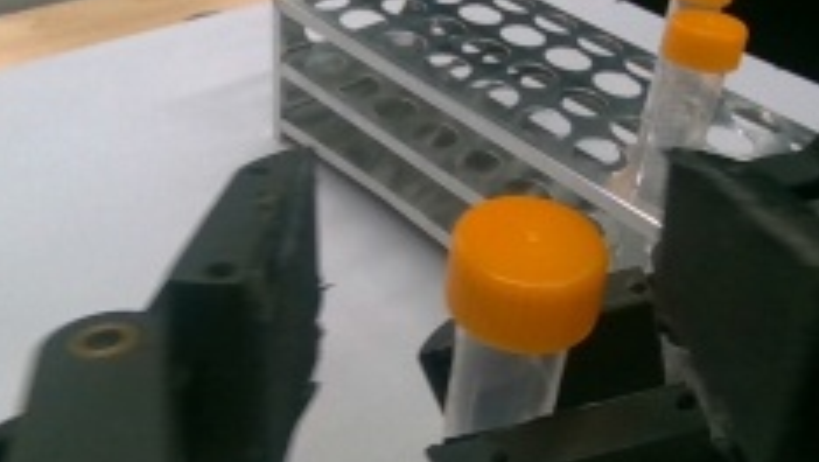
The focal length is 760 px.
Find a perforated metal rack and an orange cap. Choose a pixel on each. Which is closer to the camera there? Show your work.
Perforated metal rack: at (460, 96), depth ≈ 27.0 cm
Orange cap: at (530, 257), depth ≈ 9.7 cm
Comparison: 9.7 < 27.0
Answer: orange cap
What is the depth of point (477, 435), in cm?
10.9
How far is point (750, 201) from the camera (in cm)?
8.2
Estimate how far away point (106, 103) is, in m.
0.370
